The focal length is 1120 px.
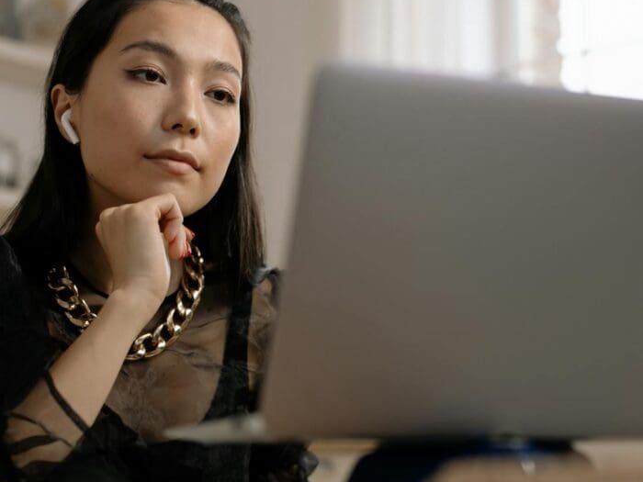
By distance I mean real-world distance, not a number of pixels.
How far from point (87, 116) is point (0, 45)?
6.92 ft

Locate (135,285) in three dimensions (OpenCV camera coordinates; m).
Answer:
(-0.21, 0.05, 1.26)

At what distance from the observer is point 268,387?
73cm

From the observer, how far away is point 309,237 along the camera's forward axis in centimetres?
72

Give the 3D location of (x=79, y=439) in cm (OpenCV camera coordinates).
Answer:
(-25, 21, 118)

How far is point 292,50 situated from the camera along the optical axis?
3.71 metres

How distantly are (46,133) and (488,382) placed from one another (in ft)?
3.42

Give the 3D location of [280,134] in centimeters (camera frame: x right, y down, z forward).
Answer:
(-13, -35, 372)

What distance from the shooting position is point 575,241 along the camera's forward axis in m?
0.77

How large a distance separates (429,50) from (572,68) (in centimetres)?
42

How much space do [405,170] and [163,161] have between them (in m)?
0.78

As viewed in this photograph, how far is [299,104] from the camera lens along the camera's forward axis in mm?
3667

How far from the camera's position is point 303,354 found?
0.73 m

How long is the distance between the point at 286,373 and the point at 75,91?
947 mm

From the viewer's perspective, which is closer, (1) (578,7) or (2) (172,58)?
(2) (172,58)

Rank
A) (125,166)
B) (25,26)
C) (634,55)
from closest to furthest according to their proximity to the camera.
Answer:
(125,166) → (634,55) → (25,26)

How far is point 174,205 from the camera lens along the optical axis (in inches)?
54.2

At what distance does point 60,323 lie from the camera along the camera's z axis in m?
1.45

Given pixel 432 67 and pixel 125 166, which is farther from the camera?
pixel 432 67

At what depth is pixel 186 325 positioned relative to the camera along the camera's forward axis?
152 cm

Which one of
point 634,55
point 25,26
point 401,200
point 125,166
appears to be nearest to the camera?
point 401,200

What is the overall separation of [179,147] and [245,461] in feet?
1.42

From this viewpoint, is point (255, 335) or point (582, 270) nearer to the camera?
point (582, 270)
